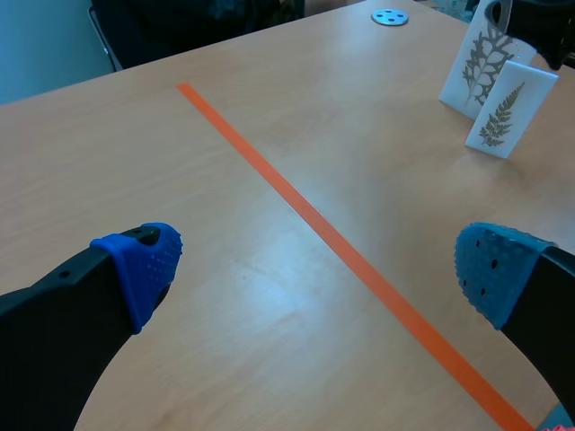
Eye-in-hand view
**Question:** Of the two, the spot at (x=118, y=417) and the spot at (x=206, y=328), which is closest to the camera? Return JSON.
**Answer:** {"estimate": "spot at (x=118, y=417)"}

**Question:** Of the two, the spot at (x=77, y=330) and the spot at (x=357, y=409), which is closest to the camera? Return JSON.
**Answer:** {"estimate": "spot at (x=77, y=330)"}

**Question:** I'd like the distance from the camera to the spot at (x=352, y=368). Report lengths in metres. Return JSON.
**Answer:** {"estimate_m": 0.286}

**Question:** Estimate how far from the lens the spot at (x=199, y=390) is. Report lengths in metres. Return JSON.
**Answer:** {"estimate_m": 0.274}

